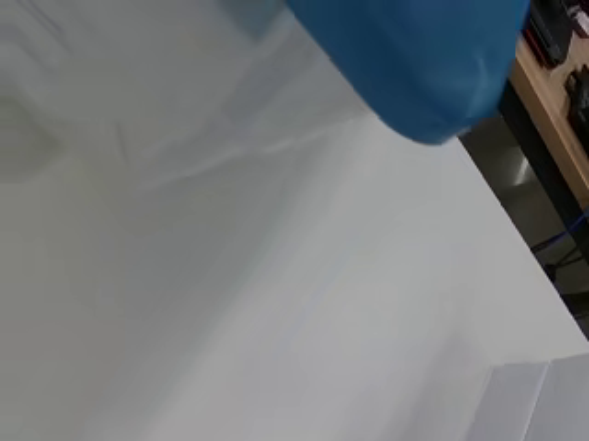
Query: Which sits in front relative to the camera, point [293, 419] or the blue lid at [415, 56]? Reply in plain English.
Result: Measured from the camera, the closer of point [293, 419] and the blue lid at [415, 56] is the blue lid at [415, 56].
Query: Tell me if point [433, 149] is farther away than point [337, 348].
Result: yes
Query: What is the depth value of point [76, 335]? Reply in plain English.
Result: From the lens, point [76, 335] is about 263 mm away.
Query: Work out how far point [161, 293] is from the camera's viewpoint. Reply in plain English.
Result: In camera coordinates, point [161, 293] has a depth of 298 mm.
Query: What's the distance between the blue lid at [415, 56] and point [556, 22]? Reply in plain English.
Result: The vector from the blue lid at [415, 56] to point [556, 22] has a length of 1103 mm.
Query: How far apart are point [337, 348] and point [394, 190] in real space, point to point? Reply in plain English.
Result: Measured point to point, point [337, 348] and point [394, 190] are 157 mm apart.
